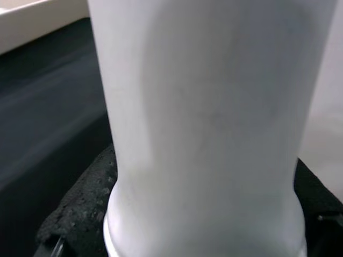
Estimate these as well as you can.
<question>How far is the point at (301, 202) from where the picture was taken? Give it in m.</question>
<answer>Estimated at 0.063 m.</answer>
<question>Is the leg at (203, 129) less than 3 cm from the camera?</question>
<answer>no</answer>
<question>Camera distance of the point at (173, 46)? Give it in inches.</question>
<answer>I'd say 2.0 in.</answer>
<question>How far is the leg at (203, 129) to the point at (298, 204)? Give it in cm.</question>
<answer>Around 3.9 cm, point to point.</answer>
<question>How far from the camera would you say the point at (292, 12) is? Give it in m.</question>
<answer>The point at (292, 12) sits about 0.086 m away.</answer>
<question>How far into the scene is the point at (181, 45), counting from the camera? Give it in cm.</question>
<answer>Roughly 5.2 cm.</answer>
